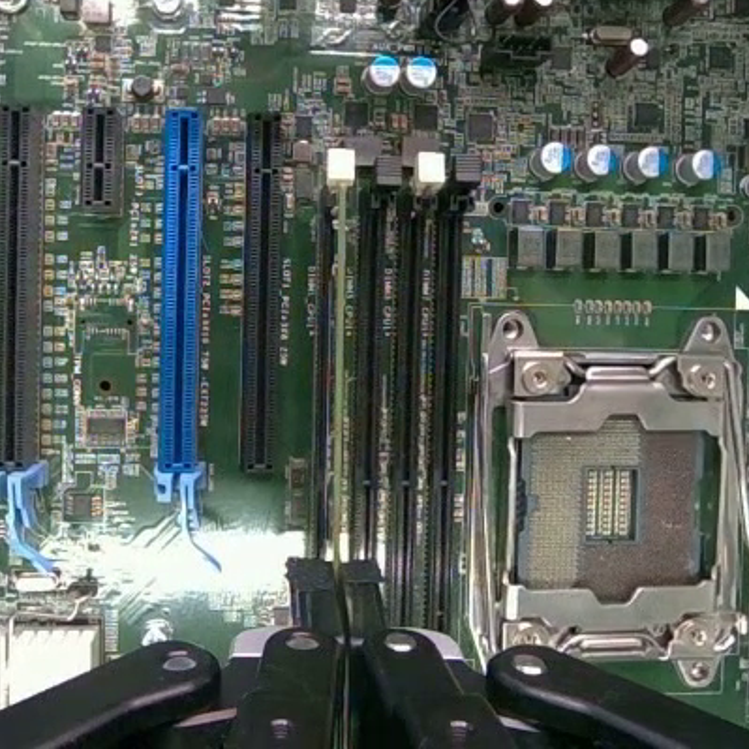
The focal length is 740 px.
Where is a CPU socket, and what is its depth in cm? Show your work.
Pixel: (611, 534)
Edge pixels: (612, 657), (620, 351)
Size in pixels = √((620 − 612)² + (657 − 351)²) = 306 px
Actual size ≈ 8.3 cm
Distance = focal length × actual size ÷ size in pixels = 740 × 8.3 ÷ 306 = 20.1 cm
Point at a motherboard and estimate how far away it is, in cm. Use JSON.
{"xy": [169, 278], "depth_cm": 18.6}
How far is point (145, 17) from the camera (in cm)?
19.2
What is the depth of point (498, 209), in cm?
19.9
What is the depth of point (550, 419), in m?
0.194
